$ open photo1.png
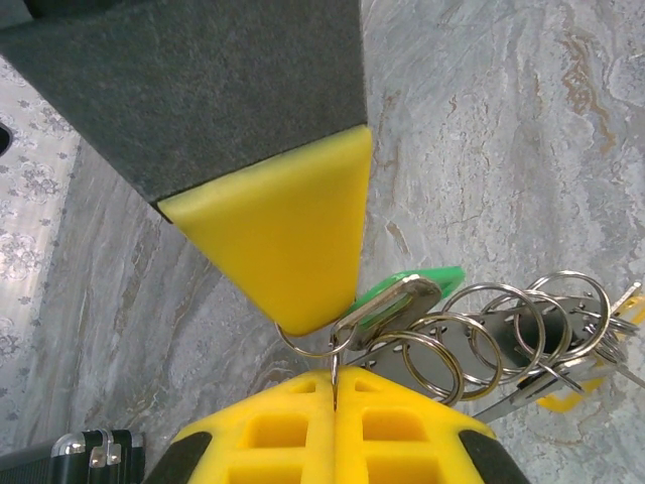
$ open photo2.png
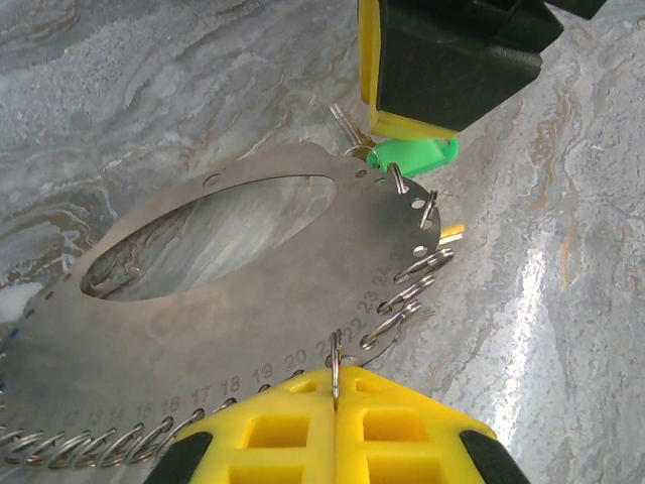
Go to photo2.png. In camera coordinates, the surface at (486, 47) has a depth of one hundred twenty-six millimetres.
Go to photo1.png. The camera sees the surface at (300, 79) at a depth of sixty-one millimetres.
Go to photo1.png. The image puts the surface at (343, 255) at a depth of seventy-two millimetres.
